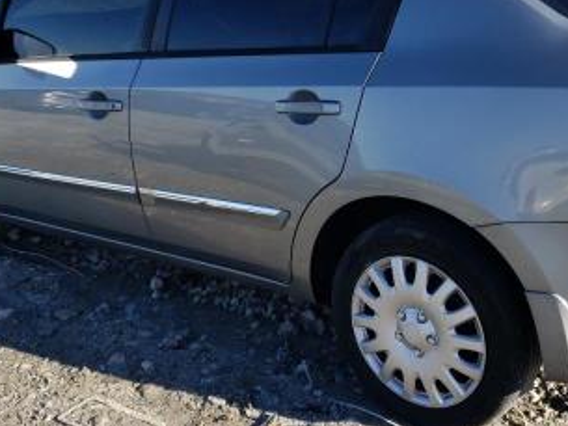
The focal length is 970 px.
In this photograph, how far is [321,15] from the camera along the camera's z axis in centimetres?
330

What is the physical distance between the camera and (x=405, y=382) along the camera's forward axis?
3.22m

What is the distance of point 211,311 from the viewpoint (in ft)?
13.8

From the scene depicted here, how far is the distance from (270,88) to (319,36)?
0.80ft

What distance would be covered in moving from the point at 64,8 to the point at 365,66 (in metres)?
1.72

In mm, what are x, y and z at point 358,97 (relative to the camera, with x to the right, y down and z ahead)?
(237, -367, 3075)

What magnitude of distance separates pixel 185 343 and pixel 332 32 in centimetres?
143

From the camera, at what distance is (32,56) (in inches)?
170

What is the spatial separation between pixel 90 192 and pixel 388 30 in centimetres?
160

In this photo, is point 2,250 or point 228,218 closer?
point 228,218

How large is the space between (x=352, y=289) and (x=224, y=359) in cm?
76

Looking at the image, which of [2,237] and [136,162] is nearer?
[136,162]

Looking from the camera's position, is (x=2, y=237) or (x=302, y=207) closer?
(x=302, y=207)

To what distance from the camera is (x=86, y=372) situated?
3.78m

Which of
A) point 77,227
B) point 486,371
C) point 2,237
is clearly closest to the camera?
point 486,371

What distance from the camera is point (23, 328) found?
4180mm

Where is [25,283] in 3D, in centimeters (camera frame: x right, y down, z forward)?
(-119, 32, 460)

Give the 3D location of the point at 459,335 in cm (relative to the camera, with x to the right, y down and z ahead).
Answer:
(54, 38, 304)

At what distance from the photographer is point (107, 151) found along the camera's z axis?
3.95 m

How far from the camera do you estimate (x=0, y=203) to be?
4612 mm

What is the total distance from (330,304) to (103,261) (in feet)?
5.38

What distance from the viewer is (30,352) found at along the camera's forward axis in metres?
3.97

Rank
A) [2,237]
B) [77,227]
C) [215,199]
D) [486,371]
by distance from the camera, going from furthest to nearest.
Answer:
[2,237]
[77,227]
[215,199]
[486,371]
